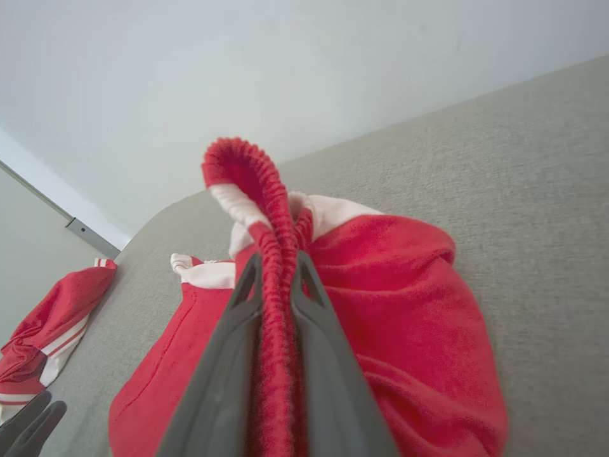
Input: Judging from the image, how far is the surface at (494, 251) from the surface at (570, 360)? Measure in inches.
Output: About 2.5 in
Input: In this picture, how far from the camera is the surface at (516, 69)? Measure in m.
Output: About 0.410 m
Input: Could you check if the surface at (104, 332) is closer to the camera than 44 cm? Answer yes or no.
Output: Yes
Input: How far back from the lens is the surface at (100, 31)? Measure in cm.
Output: About 56.2 cm
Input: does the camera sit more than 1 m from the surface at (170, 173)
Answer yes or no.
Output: No
